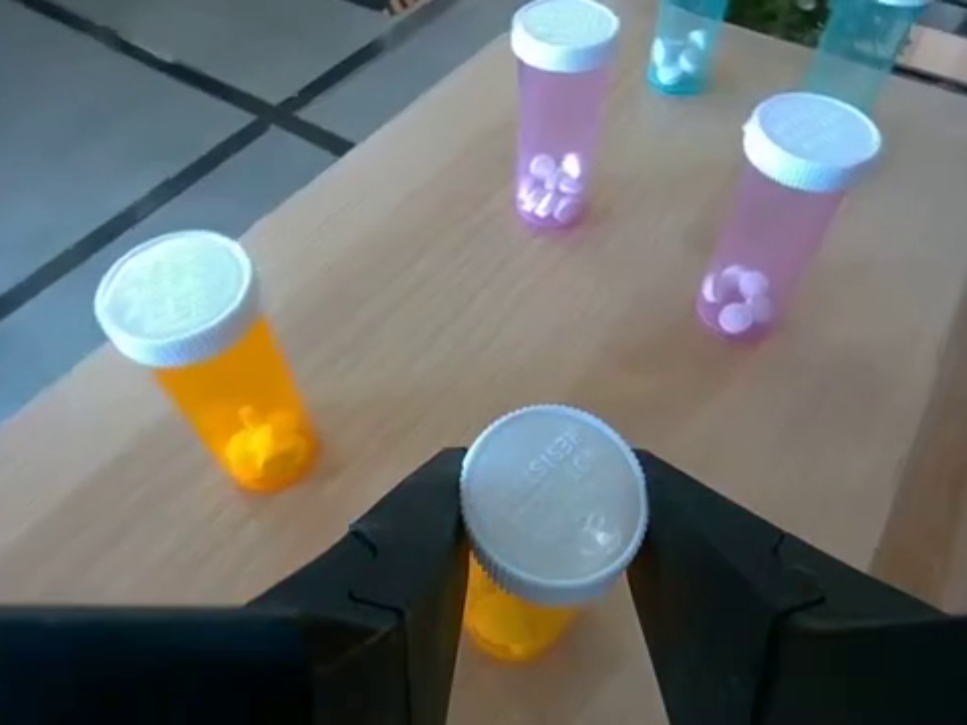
how wide would u say the white cap at (553, 474) is
Answer in inches. Round it. 1 inch
How far into the scene is the white cap at (553, 474), counting from the camera? Answer in inches. Round it. 4 inches
If you stretched a string from the white cap at (553, 474) straight to the pink bottle at (810, 139), how long would it be? Answer in inches. Round it. 4 inches
From this vantage point, how far off is the pink bottle at (810, 139)? Answer in inches. Round it. 5 inches
